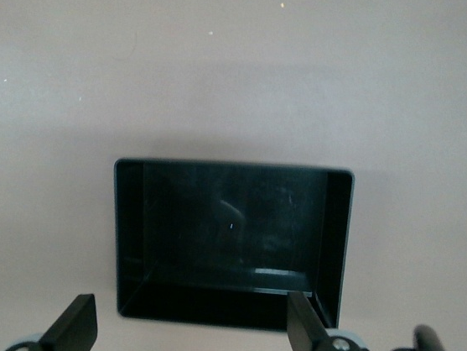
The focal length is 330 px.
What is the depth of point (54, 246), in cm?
59.7
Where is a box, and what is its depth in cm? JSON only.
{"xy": [132, 238], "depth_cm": 52.9}
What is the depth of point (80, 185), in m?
0.572
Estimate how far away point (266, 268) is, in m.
0.557
